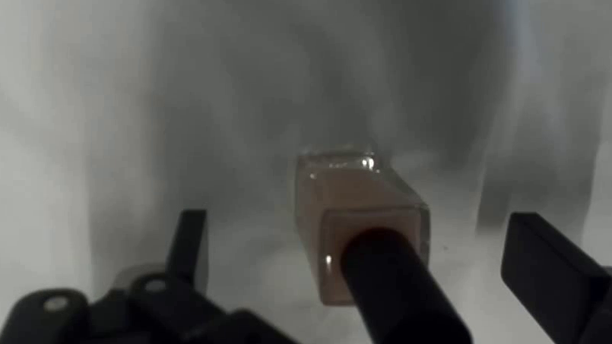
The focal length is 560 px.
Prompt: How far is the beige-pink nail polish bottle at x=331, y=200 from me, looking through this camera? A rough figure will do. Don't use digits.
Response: fourteen centimetres

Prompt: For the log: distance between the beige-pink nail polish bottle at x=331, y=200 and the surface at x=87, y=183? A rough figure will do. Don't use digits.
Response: eight centimetres

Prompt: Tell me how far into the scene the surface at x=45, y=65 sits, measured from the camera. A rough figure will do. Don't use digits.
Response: fifteen centimetres

